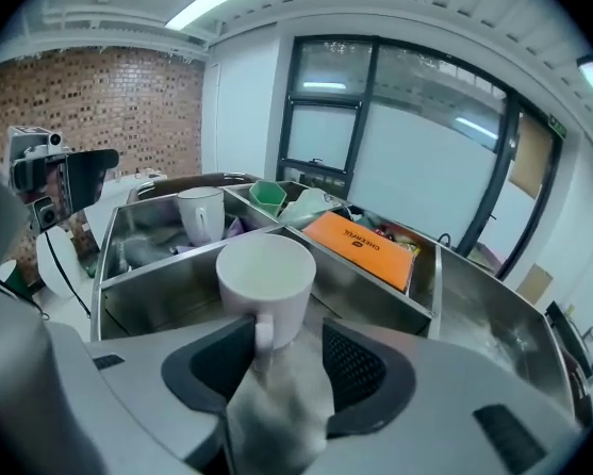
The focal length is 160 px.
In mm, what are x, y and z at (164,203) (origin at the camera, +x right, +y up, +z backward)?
(-256, 66, -256)

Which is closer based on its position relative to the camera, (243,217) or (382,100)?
(243,217)

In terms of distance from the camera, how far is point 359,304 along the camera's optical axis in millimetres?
185

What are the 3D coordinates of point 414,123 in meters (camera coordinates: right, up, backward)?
(1.250, 1.214, -1.261)

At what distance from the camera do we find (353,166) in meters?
1.730

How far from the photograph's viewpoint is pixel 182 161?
2058 mm

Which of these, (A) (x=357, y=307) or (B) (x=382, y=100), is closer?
(A) (x=357, y=307)

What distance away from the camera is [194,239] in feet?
0.771

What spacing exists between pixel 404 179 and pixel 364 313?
76.80 inches

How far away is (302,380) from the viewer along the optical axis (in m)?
0.143

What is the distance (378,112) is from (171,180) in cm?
198.0

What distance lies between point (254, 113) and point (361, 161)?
1393 millimetres

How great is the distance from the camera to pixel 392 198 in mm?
1730

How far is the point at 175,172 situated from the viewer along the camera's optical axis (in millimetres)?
2028

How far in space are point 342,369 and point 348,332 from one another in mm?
23

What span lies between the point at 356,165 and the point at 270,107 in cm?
119.7

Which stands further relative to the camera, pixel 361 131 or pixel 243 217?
pixel 361 131

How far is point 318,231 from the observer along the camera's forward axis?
23.3 cm

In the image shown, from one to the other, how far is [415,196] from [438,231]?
21.50 inches

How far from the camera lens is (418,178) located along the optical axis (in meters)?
1.494

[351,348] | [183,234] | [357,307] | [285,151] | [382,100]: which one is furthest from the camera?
[285,151]

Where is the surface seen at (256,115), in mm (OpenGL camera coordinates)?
(-481, 1463, -1628)

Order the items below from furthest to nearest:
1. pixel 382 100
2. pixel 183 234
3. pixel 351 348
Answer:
pixel 382 100 → pixel 183 234 → pixel 351 348
